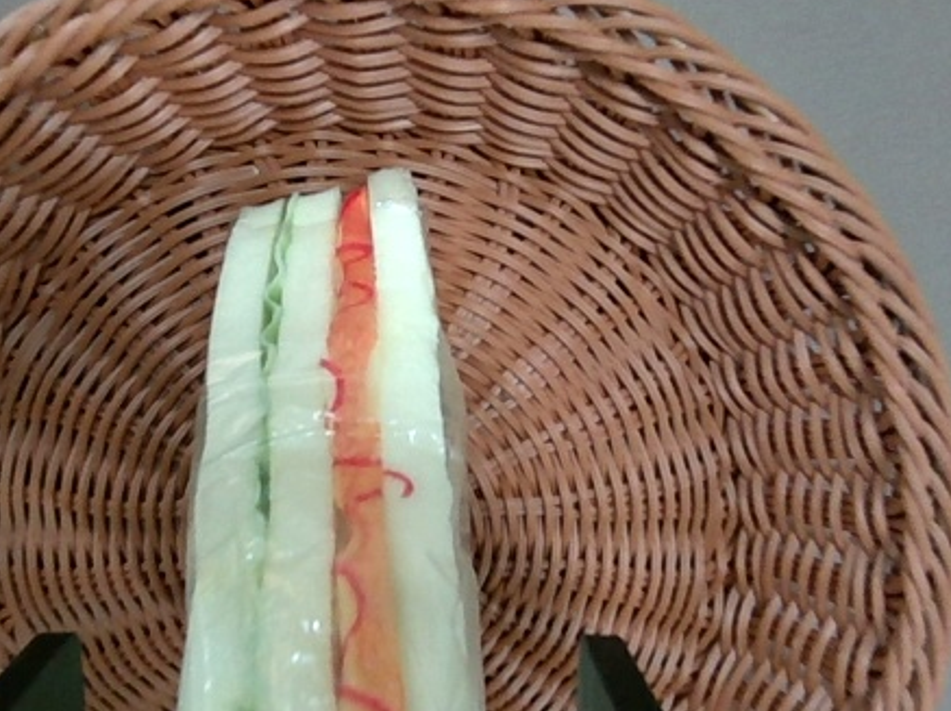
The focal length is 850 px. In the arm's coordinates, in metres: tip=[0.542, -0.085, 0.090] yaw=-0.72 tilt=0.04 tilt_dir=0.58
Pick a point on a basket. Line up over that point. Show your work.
Basket: pixel (714, 444)
Spot straight below the gripper: (337, 648)
Gap right in the image: about 0.103 m
Gap up in the image: about 0.024 m
Image right, in the arm's axes = (cos(yaw), sin(yaw)) = (cos(-0.72), sin(-0.72)) = (0.752, -0.659)
Image up, in the arm's axes = (-sin(yaw), cos(yaw)) = (0.659, 0.752)
Move = gap right * image right + gap up * image up = 0.103 * (0.752, -0.659) + 0.024 * (0.659, 0.752) = (0.093, -0.050) m
New position = tip + move = (0.542, -0.085) + (0.093, -0.050) = (0.635, -0.135) m
Length of the move = sqrt(0.093^2 + (-0.050)^2) = 0.106 m
Lined up before moving (within 0.02 m)? 0.106 >= 0.02, so no
